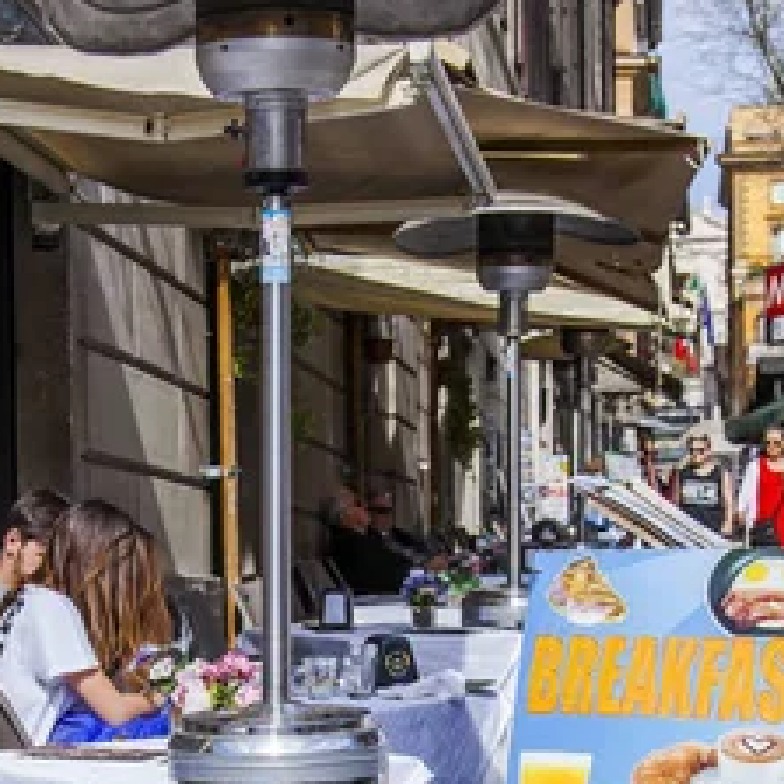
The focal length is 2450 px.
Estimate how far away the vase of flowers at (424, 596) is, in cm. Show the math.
Edges: (427, 564), (426, 628)
Physical size ≈ 26.7 cm
Size in pixels = √((427 − 426)² + (628 − 564)²) = 64 px
Depth = focal length × physical size / size in pixels = 2450 × 26.7 / 64 = 1022.1 cm
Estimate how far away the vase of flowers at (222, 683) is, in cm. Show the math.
Edges: (171, 696), (261, 687)
Physical size ≈ 22.6 cm
Size in pixels = √((261 − 171)² + (696 − 687)²) = 90 px
Depth = focal length × physical size / size in pixels = 2450 × 22.6 / 90 = 615.2 cm
